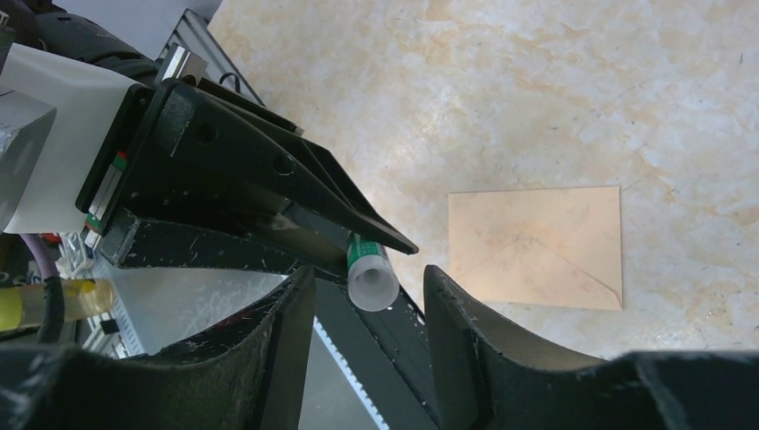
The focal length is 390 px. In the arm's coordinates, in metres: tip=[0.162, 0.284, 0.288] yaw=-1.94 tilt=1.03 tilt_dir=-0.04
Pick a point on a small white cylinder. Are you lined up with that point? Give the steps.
Small white cylinder: at (372, 279)
Going straight down, the gripper lands at: (373, 270)
Offset right in the image ≈ -0.001 m
Offset up in the image ≈ -0.004 m
Image right, in the arm's axes = (cos(yaw), sin(yaw)) = (cos(-1.94), sin(-1.94)) = (-0.361, -0.933)
Image up, in the arm's axes = (-sin(yaw), cos(yaw)) = (0.933, -0.361)
Move = offset right × image right + offset up × image up = -0.001 × (-0.361, -0.933) + (-0.004) × (0.933, -0.361) = (-0.003, 0.002) m
Goal = tip + move = (0.162, 0.284) + (-0.003, 0.002) = (0.159, 0.286) m
Length of the move = √((-0.003)² + 0.002²) = 0.004 m
Lined up (within 0.02 m)? 0.004 < 0.02, so yes
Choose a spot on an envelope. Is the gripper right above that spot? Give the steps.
Envelope: at (533, 239)
Going straight down, the gripper lands at: (373, 270)
Offset right in the image ≈ 0.031 m
Offset up in the image ≈ 0.017 m
Image right, in the arm's axes = (cos(yaw), sin(yaw)) = (cos(-1.94), sin(-1.94)) = (-0.361, -0.933)
Image up, in the arm's axes = (-sin(yaw), cos(yaw)) = (0.933, -0.361)
Move = offset right × image right + offset up × image up = 0.031 × (-0.361, -0.933) + 0.017 × (0.933, -0.361) = (0.005, -0.035) m
Goal = tip + move = (0.162, 0.284) + (0.005, -0.035) = (0.167, 0.249) m
Length of the move = √(0.005² + (-0.035)²) = 0.035 m
Lined up (within 0.02 m)? 0.035 ≥ 0.02, so no
